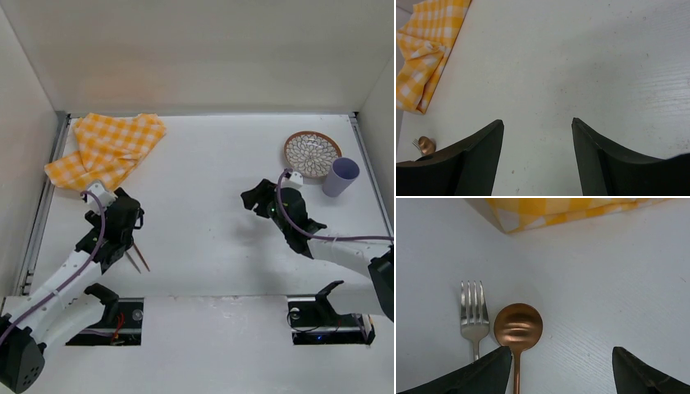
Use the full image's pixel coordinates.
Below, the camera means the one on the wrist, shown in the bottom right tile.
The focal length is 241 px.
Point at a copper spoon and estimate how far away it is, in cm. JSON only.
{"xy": [518, 325], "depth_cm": 23.5}
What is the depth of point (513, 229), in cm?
25.7
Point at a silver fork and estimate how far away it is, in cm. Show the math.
Position in the image: (473, 313)
Edge pixels: (460, 320), (488, 320)
Size in pixels = 488 - 460 = 28 px
Physical size ≈ 2.7 cm
Distance from the camera = focal length * physical size / size in pixels = 241 * 2.7 / 28 = 23.2 cm
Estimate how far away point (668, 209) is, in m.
0.344
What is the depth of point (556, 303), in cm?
27.3
